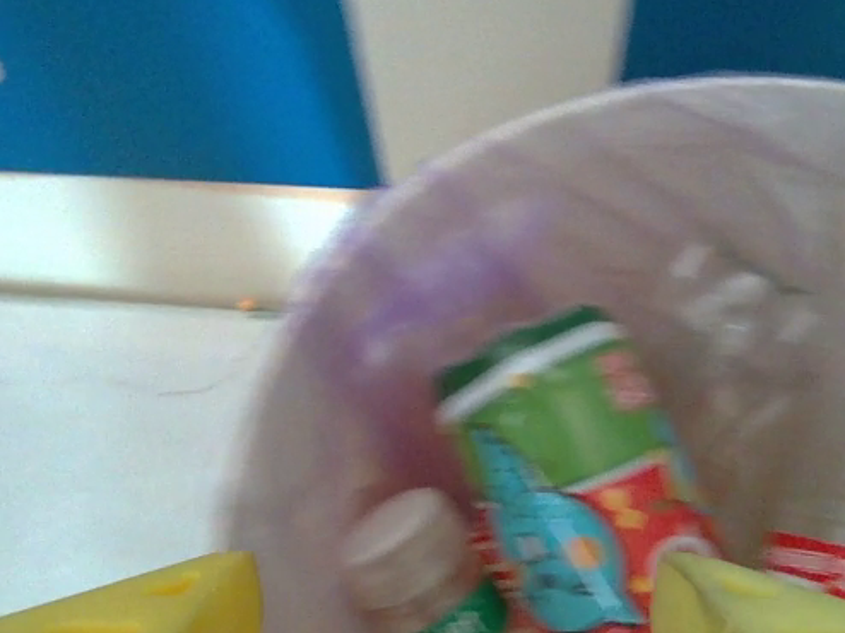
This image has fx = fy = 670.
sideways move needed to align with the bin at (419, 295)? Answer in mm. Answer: left 11 mm
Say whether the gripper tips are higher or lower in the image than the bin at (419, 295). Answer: lower
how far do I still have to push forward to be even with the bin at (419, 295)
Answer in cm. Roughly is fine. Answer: 12 cm
